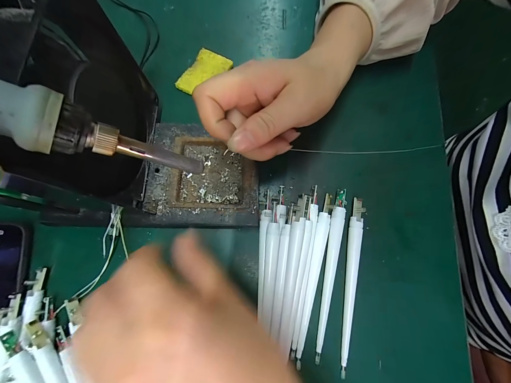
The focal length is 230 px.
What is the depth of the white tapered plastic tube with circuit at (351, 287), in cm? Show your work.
Endpoints: (358, 199), (341, 377)
Real span ≈ 15.3 cm
Span in the image = sqrt((358 - 341)^2 + (377 - 199)^2) = 179 px
Depth = focal length * real span / span in the image = 230 * 15.3 / 179 = 19.7 cm
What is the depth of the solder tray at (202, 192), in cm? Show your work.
Endpoints: (147, 177), (258, 178)
Real span ≈ 10.7 cm
Span in the image = sqrt((258 - 147)^2 + (178 - 177)^2) = 111 px
Depth = focal length * real span / span in the image = 230 * 10.7 / 111 = 22.2 cm
